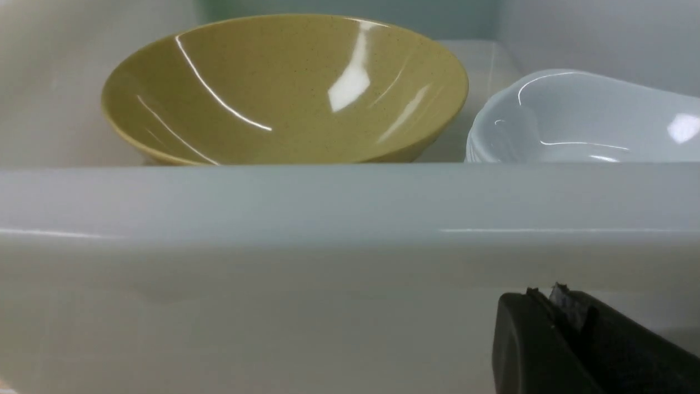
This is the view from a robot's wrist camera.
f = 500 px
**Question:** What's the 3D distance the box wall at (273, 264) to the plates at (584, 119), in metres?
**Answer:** Around 0.219m, point to point.

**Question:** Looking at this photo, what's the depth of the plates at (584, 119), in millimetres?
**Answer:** Maybe 272mm.

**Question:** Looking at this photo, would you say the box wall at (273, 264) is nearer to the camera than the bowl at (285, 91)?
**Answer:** yes

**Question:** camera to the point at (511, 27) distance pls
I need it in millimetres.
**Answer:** Looks like 566mm.

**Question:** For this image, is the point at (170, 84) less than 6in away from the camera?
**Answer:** no

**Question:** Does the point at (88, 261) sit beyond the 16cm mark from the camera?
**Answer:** no

